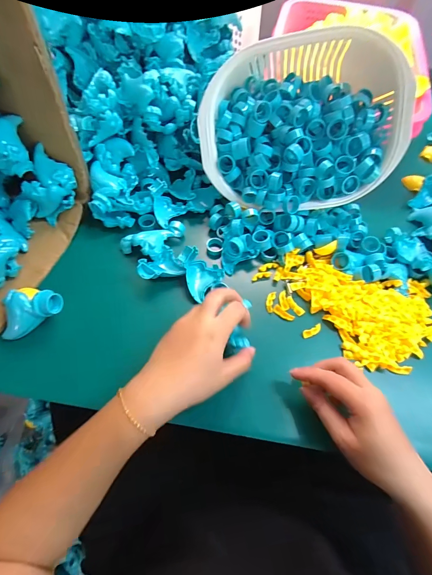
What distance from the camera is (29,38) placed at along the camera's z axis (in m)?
0.29

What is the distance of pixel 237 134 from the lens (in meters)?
0.42

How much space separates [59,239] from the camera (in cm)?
44.0

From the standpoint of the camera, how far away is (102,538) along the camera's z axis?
404mm

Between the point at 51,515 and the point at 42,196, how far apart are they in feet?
1.21

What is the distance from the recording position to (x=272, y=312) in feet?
1.33

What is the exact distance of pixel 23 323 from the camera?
358 millimetres

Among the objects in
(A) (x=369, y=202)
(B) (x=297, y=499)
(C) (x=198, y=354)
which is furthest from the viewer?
(A) (x=369, y=202)

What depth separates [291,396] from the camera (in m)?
0.37

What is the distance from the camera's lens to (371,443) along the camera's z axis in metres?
0.27

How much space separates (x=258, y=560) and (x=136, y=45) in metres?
0.80

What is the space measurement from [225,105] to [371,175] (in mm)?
225

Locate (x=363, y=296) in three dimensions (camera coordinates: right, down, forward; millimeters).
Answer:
(203, 13, 407)

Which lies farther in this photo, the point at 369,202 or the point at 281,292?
the point at 369,202

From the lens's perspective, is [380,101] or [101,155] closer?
[380,101]

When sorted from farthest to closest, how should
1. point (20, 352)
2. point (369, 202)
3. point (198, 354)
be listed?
point (369, 202) > point (20, 352) > point (198, 354)

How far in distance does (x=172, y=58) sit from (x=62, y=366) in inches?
19.44

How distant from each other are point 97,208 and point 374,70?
0.42m

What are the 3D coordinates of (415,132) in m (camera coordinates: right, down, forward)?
(0.326, -0.254, 0.484)

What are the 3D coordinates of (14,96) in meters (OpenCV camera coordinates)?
(-0.245, -0.233, 0.361)

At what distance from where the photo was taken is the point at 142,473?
0.46 meters

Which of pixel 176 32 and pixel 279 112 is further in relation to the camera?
pixel 176 32

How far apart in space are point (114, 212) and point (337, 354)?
375mm
